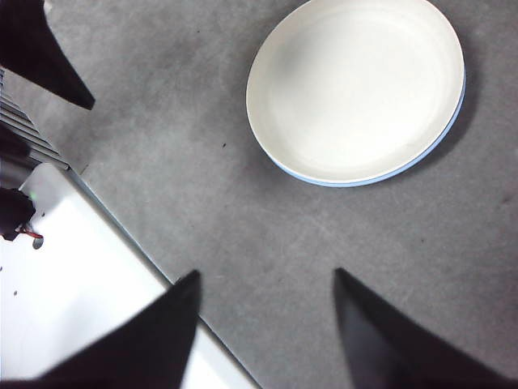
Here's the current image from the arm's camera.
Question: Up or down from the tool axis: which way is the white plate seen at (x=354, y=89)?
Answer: Up.

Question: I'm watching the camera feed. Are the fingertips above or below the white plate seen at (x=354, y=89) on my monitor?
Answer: Below.

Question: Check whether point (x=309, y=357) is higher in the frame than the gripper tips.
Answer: No.

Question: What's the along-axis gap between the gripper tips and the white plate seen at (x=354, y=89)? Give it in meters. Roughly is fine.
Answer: Roughly 0.28 meters.

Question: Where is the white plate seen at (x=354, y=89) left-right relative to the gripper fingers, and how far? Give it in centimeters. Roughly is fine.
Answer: 9 centimeters to the right.

